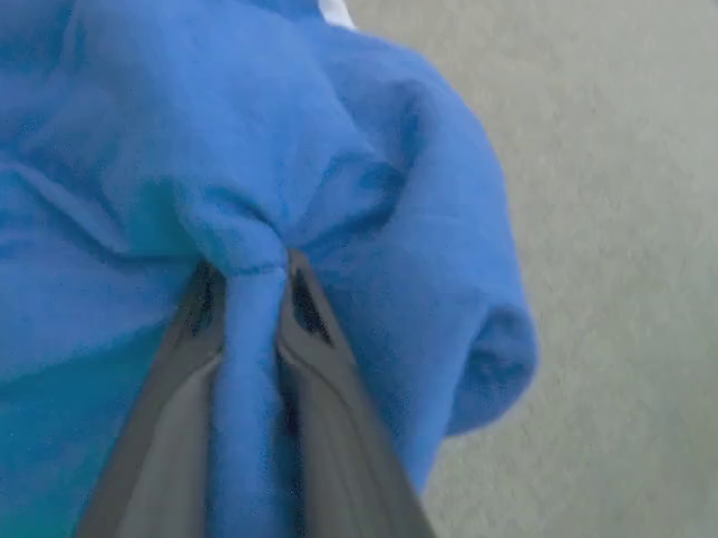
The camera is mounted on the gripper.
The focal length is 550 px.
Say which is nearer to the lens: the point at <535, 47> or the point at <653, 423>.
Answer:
the point at <653, 423>
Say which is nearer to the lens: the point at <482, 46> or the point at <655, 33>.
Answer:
the point at <482, 46>
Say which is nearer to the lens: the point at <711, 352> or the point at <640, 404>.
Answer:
the point at <640, 404>
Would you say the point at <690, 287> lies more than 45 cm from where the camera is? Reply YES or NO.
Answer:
NO
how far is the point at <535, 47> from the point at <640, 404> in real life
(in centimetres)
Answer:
approximately 20.2 cm
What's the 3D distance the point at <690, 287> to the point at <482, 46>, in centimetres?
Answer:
approximately 16.8 cm
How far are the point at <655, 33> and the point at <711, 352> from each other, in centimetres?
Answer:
approximately 23.6 cm
